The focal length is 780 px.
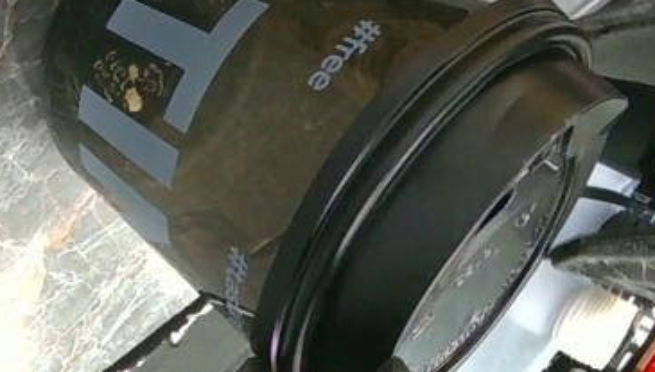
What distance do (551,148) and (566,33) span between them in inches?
0.81

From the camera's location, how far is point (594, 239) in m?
0.170

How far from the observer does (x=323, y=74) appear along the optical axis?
0.428ft

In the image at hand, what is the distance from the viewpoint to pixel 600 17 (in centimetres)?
18.6

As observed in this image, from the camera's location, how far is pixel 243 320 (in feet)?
0.475

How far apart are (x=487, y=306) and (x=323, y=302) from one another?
5.0 cm

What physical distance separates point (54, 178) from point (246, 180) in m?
0.080

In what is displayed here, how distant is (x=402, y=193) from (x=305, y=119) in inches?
0.81

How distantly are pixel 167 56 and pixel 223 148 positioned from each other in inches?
0.95

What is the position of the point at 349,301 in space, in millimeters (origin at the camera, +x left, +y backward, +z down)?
(-4, -127, 19)

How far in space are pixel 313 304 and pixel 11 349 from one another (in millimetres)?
121

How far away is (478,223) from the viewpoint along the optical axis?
12.2cm

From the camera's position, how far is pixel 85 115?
0.551ft

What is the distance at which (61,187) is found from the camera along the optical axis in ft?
0.650

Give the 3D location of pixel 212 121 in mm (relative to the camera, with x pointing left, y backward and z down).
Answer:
(21, -141, -11)

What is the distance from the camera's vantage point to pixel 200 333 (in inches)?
11.06

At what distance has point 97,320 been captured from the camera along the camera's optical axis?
23.3cm

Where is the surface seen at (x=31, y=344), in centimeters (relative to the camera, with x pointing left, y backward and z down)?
(8.3, -21.4, 4.4)
